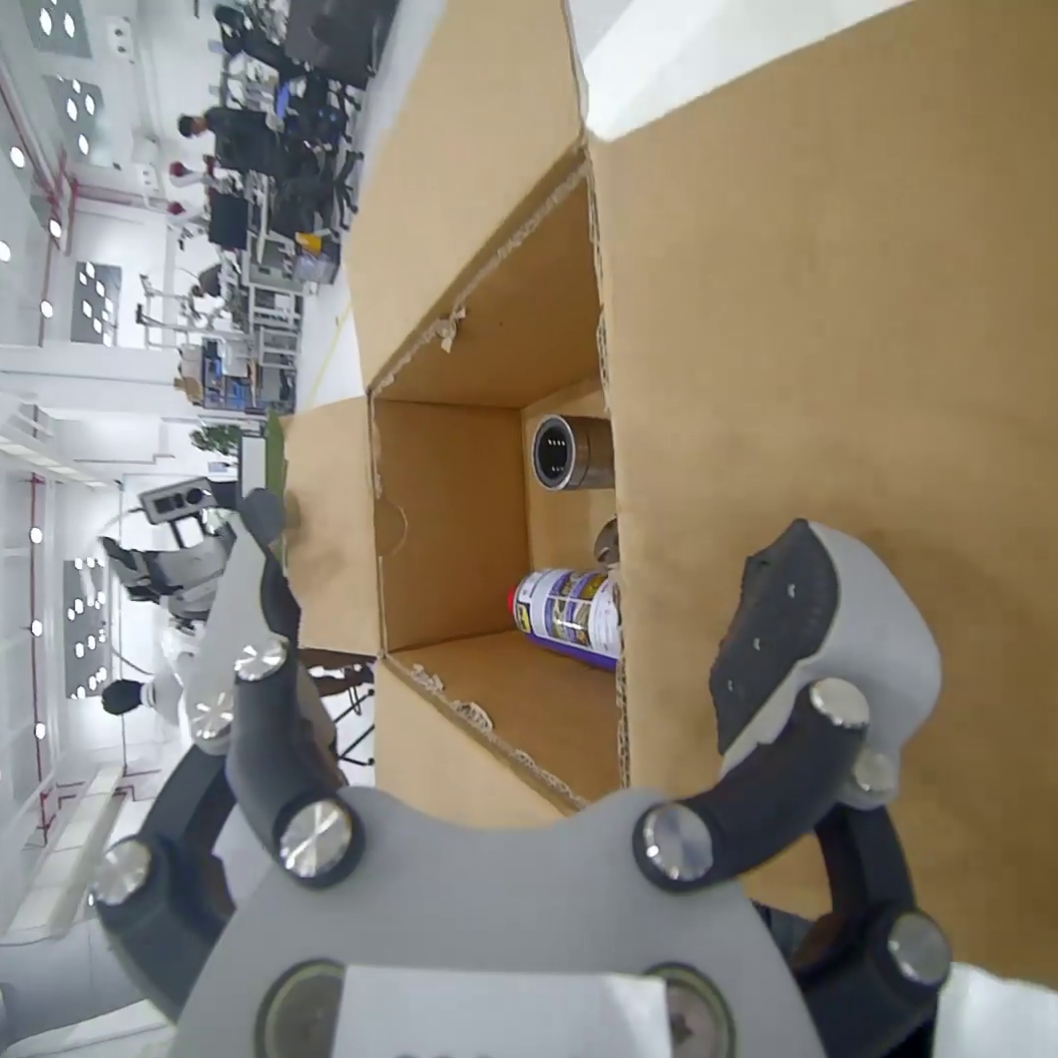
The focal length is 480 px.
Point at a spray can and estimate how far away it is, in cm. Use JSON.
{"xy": [569, 611], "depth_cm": 32.8}
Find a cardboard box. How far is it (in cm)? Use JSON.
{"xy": [868, 292], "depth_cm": 10.2}
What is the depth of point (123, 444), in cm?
565.2
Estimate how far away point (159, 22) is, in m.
3.831
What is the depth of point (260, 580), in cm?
10.0
